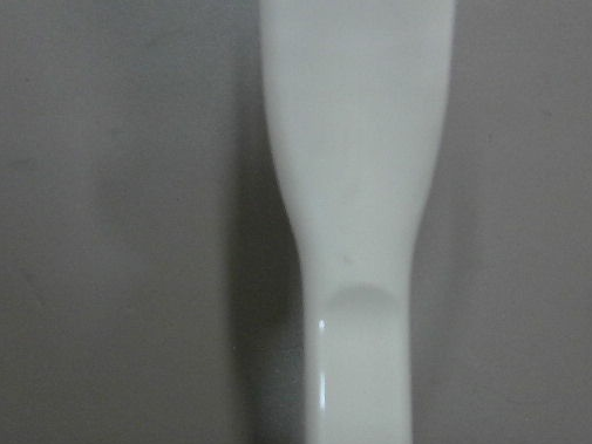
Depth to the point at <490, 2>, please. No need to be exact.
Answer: 281 millimeters
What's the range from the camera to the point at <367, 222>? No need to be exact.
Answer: 151 millimeters
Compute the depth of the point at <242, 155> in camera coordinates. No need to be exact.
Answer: 279 millimeters
